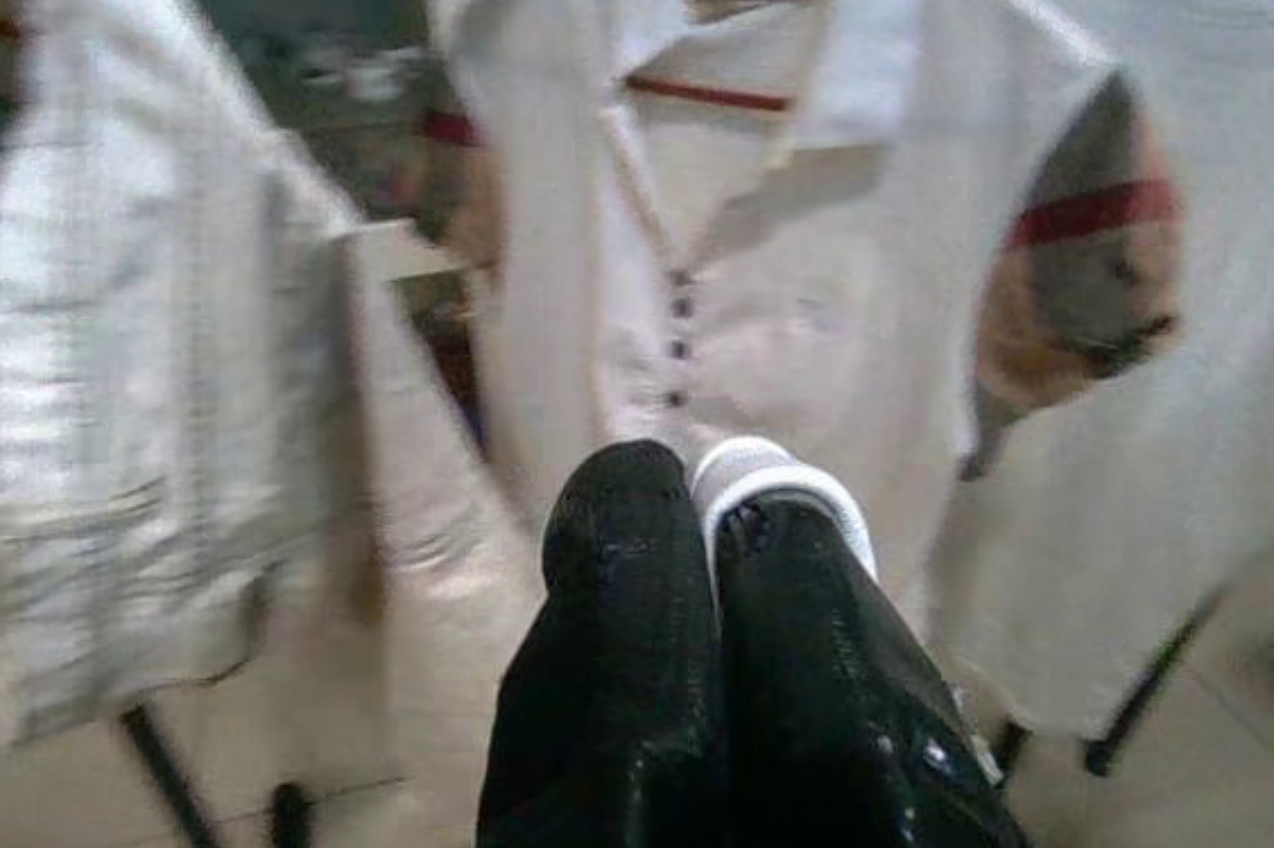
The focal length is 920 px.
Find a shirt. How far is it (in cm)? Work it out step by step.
Position in the image: (718, 270)
Edge pixels: (501, 257), (1173, 271)
Apparent size = sqrt((1173 - 501)^2 + (271 - 257)^2) = 672 px
Actual size ≈ 35.3 cm
Distance from the camera = focal length * actual size / apparent size = 920 * 35.3 / 672 = 48.3 cm
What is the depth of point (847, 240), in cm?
43.9
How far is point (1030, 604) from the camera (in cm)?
66.0
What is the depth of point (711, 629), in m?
0.069
